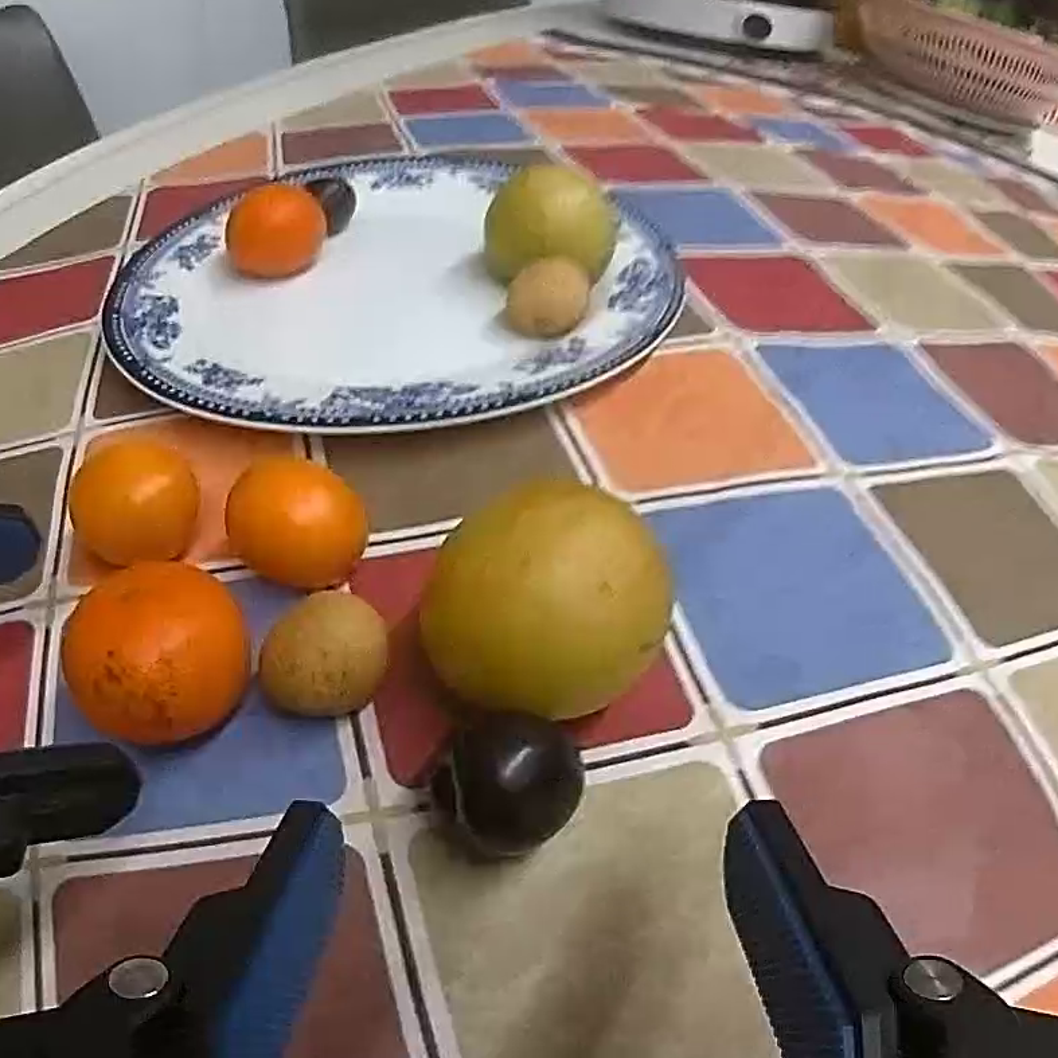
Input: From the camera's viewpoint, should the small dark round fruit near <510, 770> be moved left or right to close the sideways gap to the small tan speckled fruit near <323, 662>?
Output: left
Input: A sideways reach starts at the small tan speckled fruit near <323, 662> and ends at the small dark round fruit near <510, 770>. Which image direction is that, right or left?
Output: right
